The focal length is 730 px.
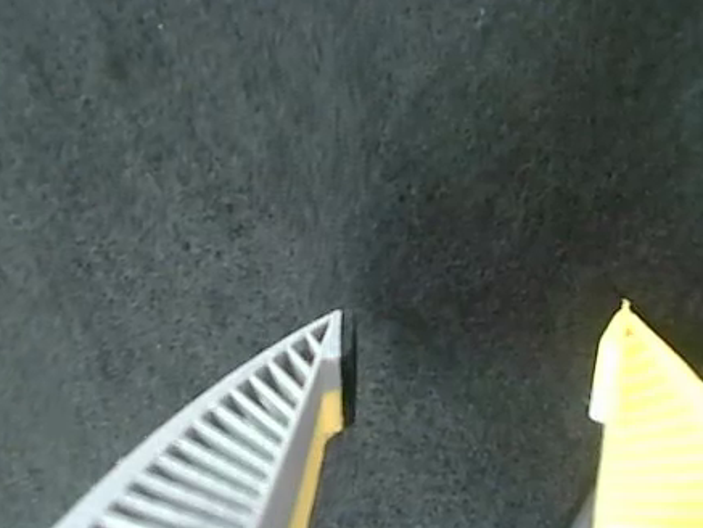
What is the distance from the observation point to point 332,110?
0.12m

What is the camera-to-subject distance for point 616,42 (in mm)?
111

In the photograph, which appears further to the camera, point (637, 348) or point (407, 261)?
point (407, 261)

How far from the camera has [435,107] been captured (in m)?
0.12

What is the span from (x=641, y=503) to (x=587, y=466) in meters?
0.04

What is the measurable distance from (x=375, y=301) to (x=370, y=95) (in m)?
0.04

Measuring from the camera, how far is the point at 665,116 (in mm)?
112

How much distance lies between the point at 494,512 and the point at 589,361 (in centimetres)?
3.4

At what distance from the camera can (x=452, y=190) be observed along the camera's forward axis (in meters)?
0.12

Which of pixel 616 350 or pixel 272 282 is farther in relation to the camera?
pixel 272 282

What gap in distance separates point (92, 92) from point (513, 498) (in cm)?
10.6

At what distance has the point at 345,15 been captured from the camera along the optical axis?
0.12m

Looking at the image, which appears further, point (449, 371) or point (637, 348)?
point (449, 371)

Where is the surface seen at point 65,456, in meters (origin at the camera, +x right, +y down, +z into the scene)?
(-0.058, 0.039, 0.156)

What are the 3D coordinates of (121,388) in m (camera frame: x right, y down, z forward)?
(-0.045, 0.024, 0.149)

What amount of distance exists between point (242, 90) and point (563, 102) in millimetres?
55

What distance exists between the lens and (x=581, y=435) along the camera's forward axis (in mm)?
127

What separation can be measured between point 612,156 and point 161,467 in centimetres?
8.0

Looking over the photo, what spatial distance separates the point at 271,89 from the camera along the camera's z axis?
0.416ft

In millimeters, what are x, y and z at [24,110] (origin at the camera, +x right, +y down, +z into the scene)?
(-61, -29, 140)

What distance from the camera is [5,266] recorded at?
0.15 metres
